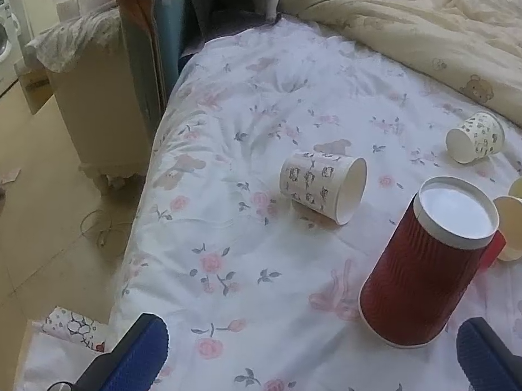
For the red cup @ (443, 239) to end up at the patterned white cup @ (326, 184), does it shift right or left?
left
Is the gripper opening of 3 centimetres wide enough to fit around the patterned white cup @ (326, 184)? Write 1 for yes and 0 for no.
0
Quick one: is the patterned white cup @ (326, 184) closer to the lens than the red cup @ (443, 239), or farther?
farther
